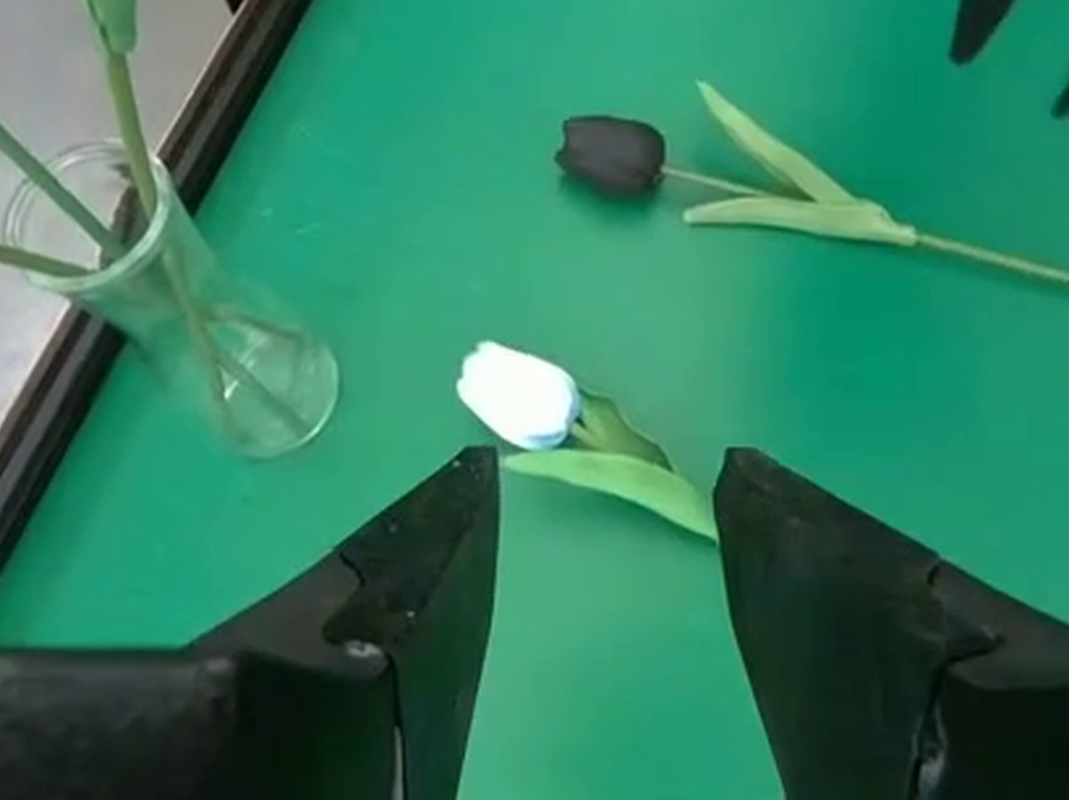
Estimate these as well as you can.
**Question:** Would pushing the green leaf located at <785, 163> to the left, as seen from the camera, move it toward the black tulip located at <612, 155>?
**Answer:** yes

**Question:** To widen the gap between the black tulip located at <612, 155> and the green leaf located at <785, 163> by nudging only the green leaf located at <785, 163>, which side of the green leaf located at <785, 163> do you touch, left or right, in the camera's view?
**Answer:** left

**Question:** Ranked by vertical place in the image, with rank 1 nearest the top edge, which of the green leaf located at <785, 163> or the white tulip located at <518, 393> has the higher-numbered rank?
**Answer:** the white tulip

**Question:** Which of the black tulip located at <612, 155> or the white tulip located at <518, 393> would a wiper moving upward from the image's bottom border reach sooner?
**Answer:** the white tulip

